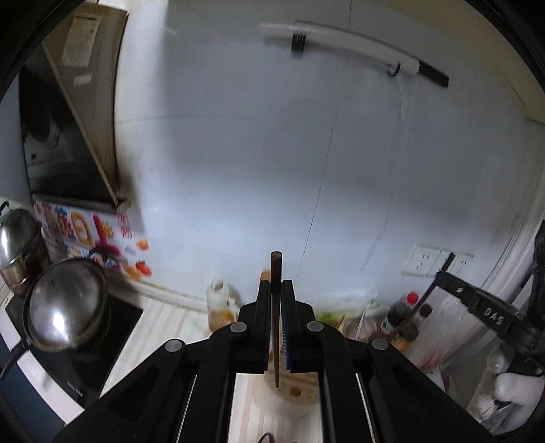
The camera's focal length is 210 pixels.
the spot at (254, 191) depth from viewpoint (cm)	39
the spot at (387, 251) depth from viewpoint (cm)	43
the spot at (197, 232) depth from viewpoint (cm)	44
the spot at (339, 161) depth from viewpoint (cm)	35
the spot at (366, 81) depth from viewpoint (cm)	26
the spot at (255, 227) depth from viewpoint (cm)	42
